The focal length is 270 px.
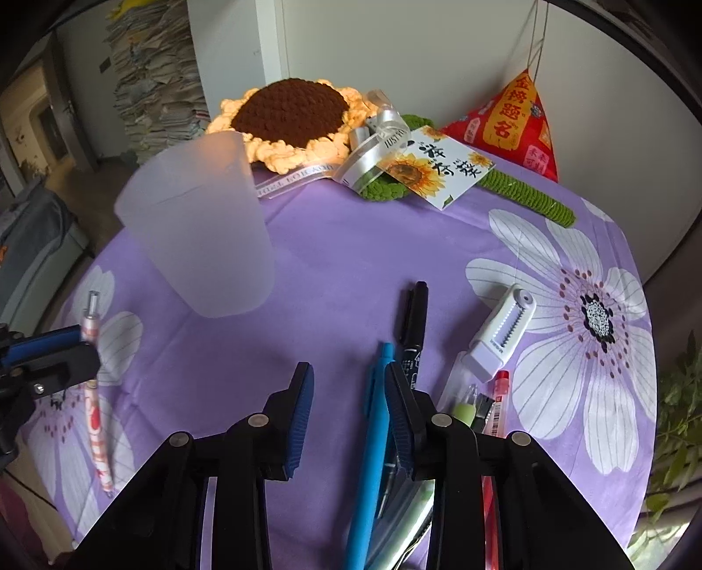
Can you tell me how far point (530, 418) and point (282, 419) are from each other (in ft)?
0.465

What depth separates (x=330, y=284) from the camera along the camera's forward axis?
0.176 m

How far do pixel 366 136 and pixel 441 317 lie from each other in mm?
176

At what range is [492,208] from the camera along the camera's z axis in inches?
8.60

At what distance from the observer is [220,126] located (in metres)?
0.230

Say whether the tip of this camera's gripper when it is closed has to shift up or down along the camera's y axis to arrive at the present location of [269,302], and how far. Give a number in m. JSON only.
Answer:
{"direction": "up", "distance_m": 0.035}

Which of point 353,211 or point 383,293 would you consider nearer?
point 383,293

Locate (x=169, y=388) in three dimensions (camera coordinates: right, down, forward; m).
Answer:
(-0.111, 0.055, 0.134)

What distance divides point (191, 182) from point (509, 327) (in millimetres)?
203

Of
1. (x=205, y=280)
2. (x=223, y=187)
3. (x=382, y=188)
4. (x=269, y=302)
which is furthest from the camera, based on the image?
(x=382, y=188)

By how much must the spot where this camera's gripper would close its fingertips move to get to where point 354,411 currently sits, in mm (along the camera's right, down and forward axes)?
(2, 22, 3)

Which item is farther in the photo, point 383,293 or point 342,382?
point 383,293

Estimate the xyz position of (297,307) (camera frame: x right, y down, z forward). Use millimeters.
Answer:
(-32, 5, 167)

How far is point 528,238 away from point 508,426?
0.164 metres

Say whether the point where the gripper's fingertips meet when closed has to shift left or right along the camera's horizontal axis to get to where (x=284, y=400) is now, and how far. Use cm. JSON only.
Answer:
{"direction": "left", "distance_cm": 2.4}

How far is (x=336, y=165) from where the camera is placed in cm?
22.5

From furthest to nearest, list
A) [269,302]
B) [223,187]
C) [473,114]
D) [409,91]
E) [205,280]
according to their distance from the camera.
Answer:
1. [409,91]
2. [473,114]
3. [269,302]
4. [205,280]
5. [223,187]

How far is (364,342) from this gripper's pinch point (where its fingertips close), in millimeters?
29

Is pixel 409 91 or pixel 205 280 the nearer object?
pixel 205 280

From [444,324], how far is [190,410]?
0.531 feet

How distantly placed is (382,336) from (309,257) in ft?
0.252

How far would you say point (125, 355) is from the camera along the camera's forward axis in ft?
0.471

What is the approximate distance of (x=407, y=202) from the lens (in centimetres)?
21.7

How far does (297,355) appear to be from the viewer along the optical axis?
0.150 metres

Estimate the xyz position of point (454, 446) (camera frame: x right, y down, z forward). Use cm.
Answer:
(3.0, 4.2, 6.5)

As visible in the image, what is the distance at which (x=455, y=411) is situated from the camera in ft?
0.394

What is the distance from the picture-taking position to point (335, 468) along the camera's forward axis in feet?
0.380
